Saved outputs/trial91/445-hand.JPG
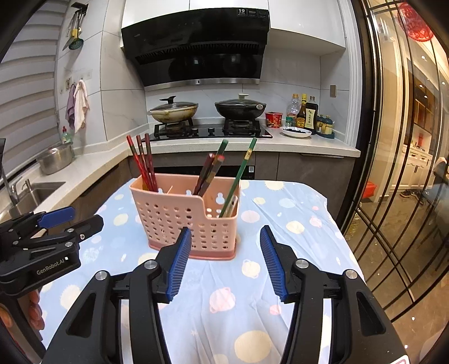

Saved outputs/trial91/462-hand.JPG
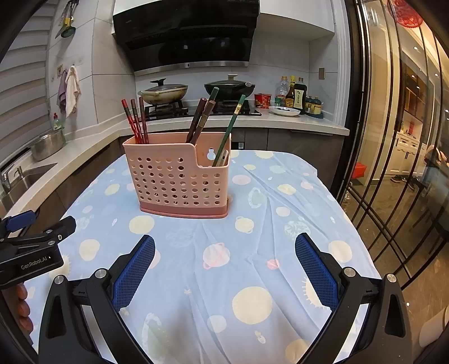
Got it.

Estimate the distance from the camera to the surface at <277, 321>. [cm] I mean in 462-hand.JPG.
16.1 centimetres

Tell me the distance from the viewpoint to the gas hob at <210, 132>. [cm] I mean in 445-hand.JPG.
92.0 centimetres

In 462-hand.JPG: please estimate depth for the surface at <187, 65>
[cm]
103.5 centimetres

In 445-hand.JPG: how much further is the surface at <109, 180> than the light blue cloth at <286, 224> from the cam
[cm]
28.7 centimetres

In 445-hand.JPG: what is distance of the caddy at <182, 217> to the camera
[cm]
26.7 centimetres

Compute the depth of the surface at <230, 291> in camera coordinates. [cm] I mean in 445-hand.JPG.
25.4 centimetres

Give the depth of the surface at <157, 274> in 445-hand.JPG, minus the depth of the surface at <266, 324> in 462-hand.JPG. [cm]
-9.0 centimetres

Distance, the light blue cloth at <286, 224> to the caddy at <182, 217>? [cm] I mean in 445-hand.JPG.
25.5 centimetres

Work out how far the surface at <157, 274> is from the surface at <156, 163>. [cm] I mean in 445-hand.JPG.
87.3 centimetres

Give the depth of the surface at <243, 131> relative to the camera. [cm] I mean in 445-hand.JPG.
97.4 centimetres

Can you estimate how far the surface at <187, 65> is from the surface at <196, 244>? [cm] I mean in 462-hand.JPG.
128.7 centimetres

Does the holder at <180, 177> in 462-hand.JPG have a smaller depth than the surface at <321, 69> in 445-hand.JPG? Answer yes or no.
yes

